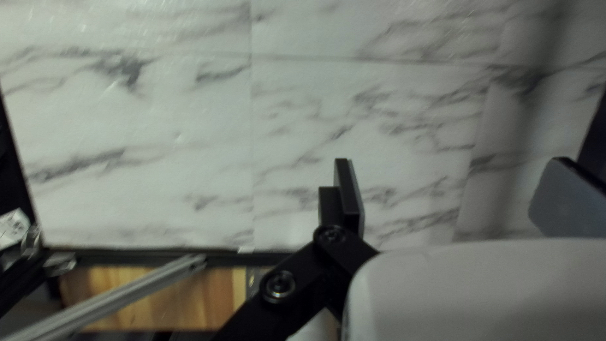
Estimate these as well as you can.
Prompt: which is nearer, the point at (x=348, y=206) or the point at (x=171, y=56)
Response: point at (x=348, y=206)

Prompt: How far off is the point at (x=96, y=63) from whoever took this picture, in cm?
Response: 32.5

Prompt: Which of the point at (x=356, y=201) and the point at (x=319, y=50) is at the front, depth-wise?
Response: point at (x=356, y=201)

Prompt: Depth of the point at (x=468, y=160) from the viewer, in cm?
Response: 38.0

